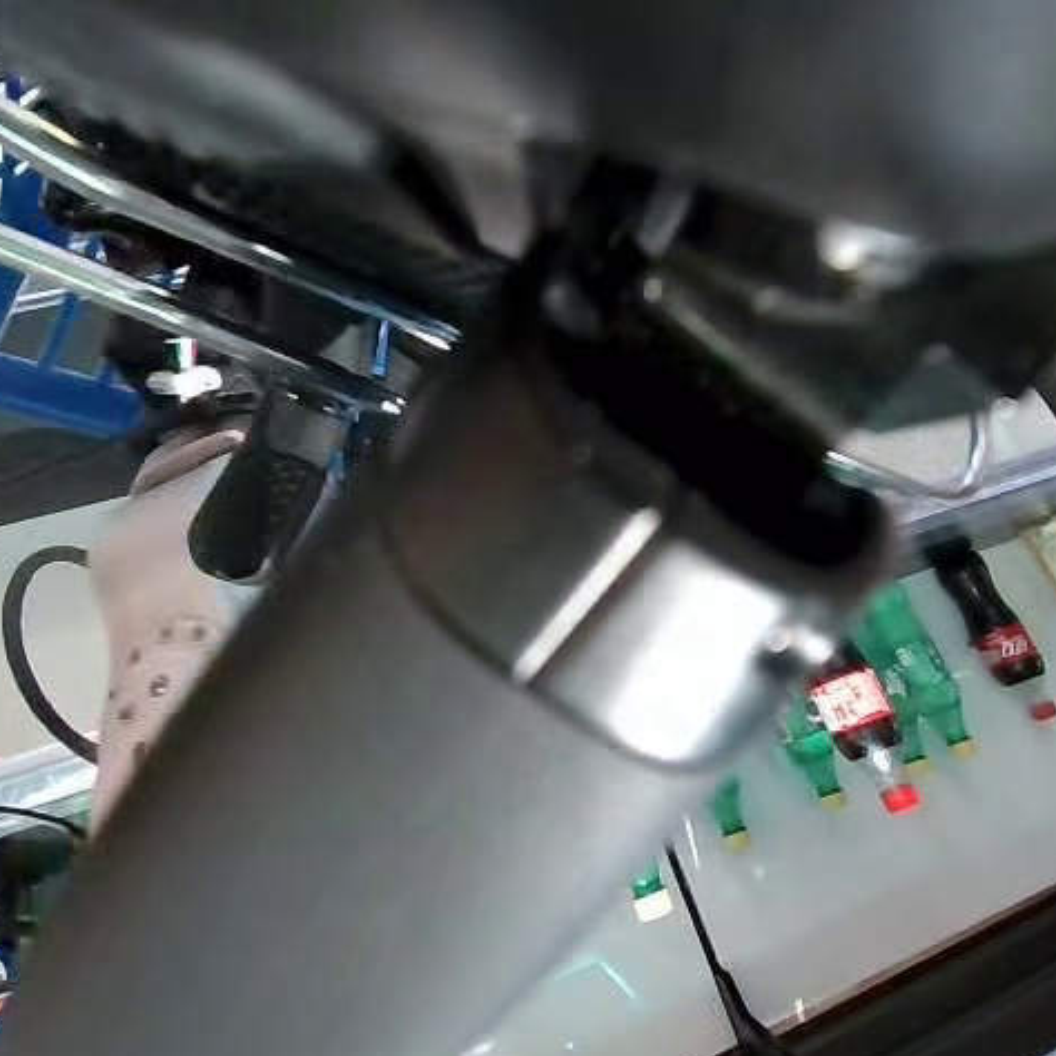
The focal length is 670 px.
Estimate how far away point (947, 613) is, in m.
0.828
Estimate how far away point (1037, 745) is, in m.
0.773
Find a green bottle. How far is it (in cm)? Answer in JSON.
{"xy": [807, 745], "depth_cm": 73.8}
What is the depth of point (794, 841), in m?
0.728
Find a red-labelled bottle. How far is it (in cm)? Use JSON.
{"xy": [847, 696], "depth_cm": 57.6}
